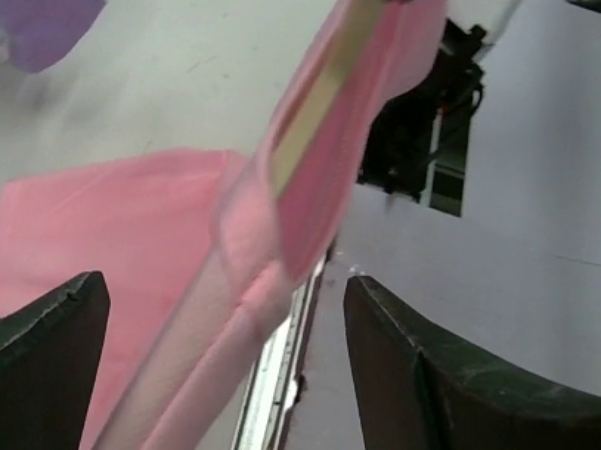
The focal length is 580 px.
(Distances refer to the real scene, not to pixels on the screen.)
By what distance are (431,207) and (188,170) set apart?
9.95 inches

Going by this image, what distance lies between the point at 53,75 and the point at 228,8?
0.700ft

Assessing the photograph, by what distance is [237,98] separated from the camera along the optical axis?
0.613 m

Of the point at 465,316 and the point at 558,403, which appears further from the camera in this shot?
the point at 465,316

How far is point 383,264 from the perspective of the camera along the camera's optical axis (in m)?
0.573

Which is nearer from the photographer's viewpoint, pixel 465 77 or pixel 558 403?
pixel 558 403

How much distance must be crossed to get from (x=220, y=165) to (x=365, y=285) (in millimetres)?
458

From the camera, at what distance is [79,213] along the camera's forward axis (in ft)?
1.715

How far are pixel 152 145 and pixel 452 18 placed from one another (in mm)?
300

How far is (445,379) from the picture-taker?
8.3 cm

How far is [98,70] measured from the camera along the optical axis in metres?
0.589

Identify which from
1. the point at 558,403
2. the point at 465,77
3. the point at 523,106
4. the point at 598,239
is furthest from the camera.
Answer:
the point at 523,106

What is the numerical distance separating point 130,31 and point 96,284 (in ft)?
1.783

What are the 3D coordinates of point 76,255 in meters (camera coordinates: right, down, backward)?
(-0.203, 0.028, -0.507)

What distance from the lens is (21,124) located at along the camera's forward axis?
54.6 cm

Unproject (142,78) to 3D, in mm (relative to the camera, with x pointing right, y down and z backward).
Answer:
(-167, -154, -597)

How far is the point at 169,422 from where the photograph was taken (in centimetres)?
12.8

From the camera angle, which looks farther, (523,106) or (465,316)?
(523,106)

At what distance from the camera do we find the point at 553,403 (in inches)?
2.82

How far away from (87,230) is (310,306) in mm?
217

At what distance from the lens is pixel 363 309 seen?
12.7cm

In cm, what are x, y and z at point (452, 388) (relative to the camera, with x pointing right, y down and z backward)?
(2.0, 2.2, -8.0)

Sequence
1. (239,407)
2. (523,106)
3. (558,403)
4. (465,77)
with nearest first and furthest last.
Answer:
(558,403), (239,407), (465,77), (523,106)
